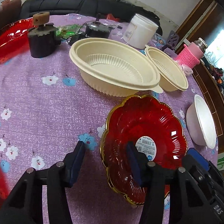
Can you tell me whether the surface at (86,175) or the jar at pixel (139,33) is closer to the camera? the surface at (86,175)
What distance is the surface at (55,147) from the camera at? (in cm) about 10.9 cm
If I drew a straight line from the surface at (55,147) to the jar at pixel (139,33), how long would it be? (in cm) about 34.0 cm
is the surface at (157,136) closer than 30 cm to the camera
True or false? true
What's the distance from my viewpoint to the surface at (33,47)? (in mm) about 133 mm
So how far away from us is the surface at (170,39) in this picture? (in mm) about 314 mm
